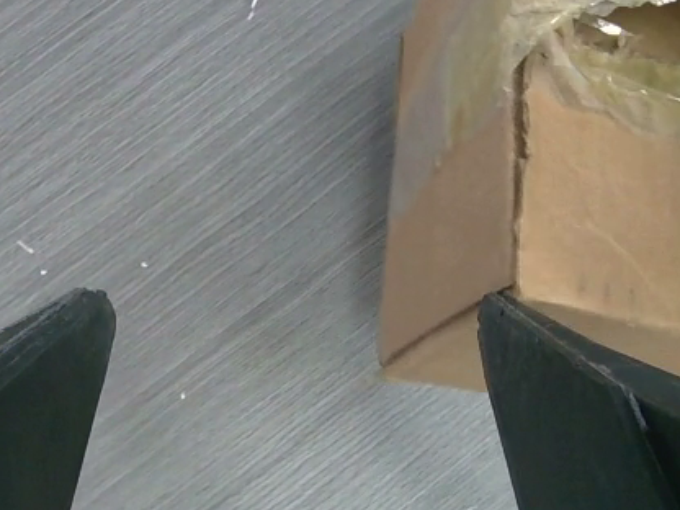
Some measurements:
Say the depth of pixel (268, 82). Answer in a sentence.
From the viewpoint of this photo, pixel (268, 82) is 35.3 centimeters away.

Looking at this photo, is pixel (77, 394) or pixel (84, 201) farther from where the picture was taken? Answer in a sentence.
Comparing pixel (84, 201) and pixel (77, 394), the more distant object is pixel (84, 201).

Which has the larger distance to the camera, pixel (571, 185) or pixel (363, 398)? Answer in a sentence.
Of pixel (571, 185) and pixel (363, 398), the more distant from the viewpoint is pixel (363, 398).

